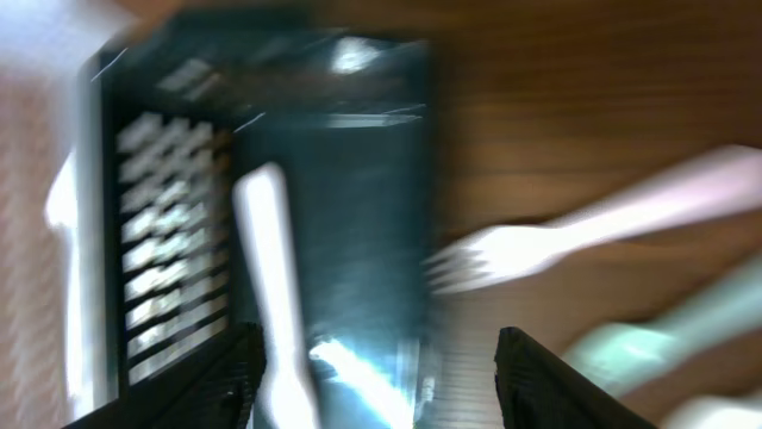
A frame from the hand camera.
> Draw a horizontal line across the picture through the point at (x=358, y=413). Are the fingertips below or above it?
In the picture, the fingertips are above the point at (x=358, y=413).
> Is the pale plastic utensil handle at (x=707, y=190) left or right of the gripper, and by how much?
Around 15.6 cm right.
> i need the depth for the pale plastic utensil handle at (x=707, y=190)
Maybe 18.2 cm.
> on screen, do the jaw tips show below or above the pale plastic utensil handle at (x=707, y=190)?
In the image, the jaw tips are below the pale plastic utensil handle at (x=707, y=190).
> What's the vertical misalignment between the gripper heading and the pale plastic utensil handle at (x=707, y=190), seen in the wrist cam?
Moving 0.6 cm up aligns it.
